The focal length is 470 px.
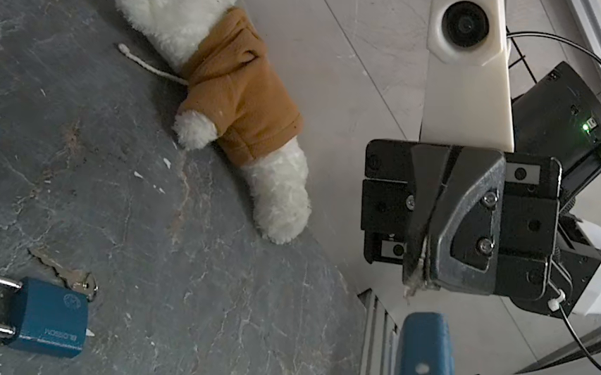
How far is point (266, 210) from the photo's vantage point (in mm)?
573

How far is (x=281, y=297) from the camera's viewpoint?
54.3cm

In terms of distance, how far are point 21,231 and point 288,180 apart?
289 mm

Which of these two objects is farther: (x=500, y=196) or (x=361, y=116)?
(x=361, y=116)

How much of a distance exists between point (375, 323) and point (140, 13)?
0.48m

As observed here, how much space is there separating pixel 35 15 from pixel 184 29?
0.13 m

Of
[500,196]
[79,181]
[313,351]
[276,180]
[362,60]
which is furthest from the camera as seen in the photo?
[362,60]

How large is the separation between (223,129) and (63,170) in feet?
0.59

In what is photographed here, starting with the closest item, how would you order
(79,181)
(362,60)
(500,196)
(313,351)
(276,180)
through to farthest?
(500,196), (79,181), (313,351), (276,180), (362,60)

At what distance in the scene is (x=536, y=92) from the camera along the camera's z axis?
0.28m

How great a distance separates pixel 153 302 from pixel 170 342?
3.1 centimetres

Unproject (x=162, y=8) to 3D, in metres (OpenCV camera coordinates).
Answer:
(-0.130, -0.170, 0.539)

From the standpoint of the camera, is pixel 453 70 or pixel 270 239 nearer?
pixel 453 70

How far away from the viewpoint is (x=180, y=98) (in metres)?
0.59

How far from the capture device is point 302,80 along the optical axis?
0.69 metres

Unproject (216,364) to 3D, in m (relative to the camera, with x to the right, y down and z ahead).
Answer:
(-0.061, 0.133, 0.411)

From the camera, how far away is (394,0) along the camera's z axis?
24.86 inches

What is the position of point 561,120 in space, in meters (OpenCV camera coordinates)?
(0.166, -0.041, 0.272)

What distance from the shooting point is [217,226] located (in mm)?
515

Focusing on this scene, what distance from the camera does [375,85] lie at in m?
0.67

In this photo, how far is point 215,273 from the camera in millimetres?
472
